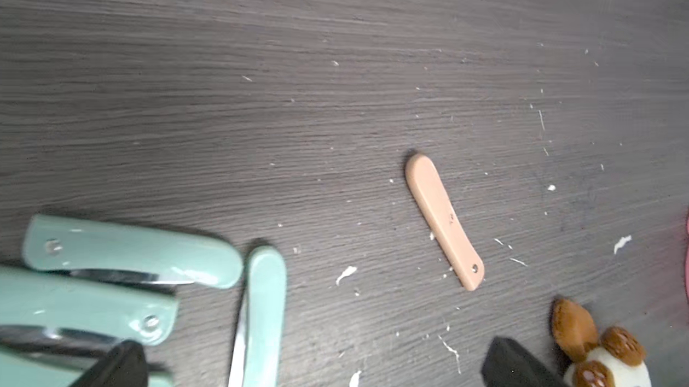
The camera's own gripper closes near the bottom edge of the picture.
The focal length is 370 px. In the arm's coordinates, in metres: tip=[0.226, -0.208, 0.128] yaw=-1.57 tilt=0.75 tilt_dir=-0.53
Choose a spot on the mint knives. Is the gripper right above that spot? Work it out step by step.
Mint knives: pixel (126, 256)
Going straight down, the gripper lands at: (220, 290)
Error right in the picture ≈ -0.046 m
Error up in the picture ≈ 0.018 m
Picture right, in the arm's axes = (cos(yaw), sin(yaw)) = (cos(-1.57), sin(-1.57)) = (0.001, -1.000)
Picture up, in the arm's axes = (-sin(yaw), cos(yaw)) = (1.000, 0.001)
Move = error right × picture right + error up × picture up = -0.046 × (0.001, -1.000) + 0.018 × (1.000, 0.001) = (0.018, 0.046) m
New position = tip + move = (0.226, -0.208) + (0.018, 0.046) = (0.244, -0.162) m
Distance to move = √(0.018² + 0.046²) = 0.049 m
Lined up (within 0.02 m)? 0.049 ≥ 0.02, so no
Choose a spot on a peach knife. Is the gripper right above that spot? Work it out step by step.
Peach knife: pixel (445, 222)
Going straight down, the gripper lands at: (220, 290)
Error right in the picture ≈ 0.152 m
Error up in the picture ≈ 0.032 m
Picture right, in the arm's axes = (cos(yaw), sin(yaw)) = (cos(-1.57), sin(-1.57)) = (0.001, -1.000)
Picture up, in the arm's axes = (-sin(yaw), cos(yaw)) = (1.000, 0.001)
Move = error right × picture right + error up × picture up = 0.152 × (0.001, -1.000) + 0.032 × (1.000, 0.001) = (0.032, -0.152) m
New position = tip + move = (0.226, -0.208) + (0.032, -0.152) = (0.258, -0.360) m
Distance to move = √(0.032² + (-0.152)²) = 0.155 m
Lined up (within 0.02 m)? 0.155 ≥ 0.02, so no
